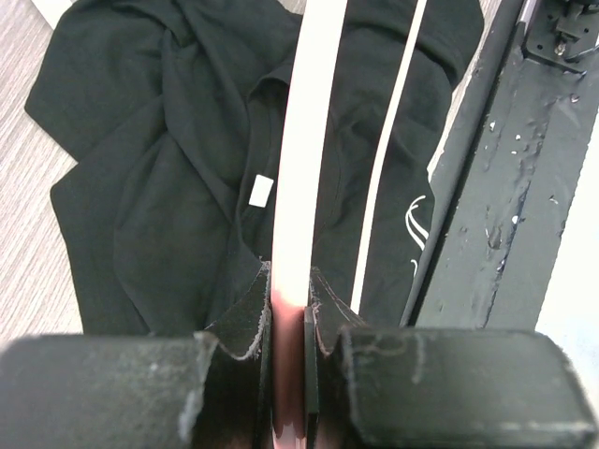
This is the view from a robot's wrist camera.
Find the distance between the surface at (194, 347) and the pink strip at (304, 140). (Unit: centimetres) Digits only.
6.7
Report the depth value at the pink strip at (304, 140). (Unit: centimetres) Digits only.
9.1
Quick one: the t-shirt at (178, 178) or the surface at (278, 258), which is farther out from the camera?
t-shirt at (178, 178)
